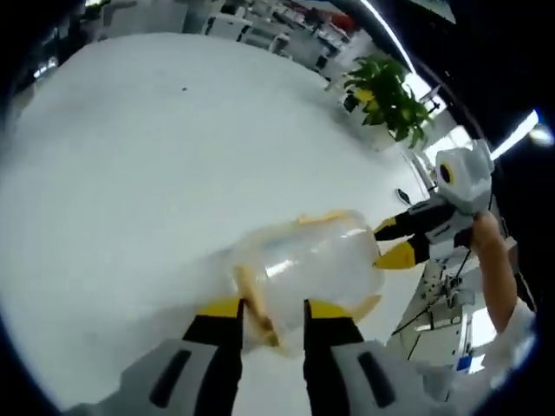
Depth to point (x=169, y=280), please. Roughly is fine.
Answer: About 147 mm.
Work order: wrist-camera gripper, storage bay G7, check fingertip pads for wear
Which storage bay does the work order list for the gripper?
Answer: Bay G7
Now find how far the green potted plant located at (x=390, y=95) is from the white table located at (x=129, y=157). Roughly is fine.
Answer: About 660 mm.
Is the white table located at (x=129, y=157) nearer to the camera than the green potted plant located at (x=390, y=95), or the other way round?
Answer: The white table.
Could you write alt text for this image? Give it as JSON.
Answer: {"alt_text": "Fisheye view of grippers with yellow tips around a see-through object on a white surface, with a leafy plant nearby"}
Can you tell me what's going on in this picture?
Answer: Two grippers with yellow tips, one of them held by a person's hand at the right, are near a clear object on a white table in a brightly lit room.
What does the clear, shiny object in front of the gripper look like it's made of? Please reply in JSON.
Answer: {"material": "clear plastic"}
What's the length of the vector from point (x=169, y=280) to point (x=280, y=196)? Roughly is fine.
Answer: About 182 mm.
